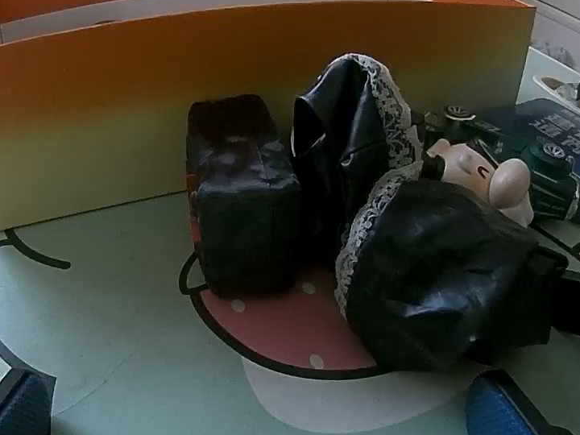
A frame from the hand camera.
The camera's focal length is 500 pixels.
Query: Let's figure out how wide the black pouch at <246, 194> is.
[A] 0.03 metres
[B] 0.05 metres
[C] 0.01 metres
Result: A
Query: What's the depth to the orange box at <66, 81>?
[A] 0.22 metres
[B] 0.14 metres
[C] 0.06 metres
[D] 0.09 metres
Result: B
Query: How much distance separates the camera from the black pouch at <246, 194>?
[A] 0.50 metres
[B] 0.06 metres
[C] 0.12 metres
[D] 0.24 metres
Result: C
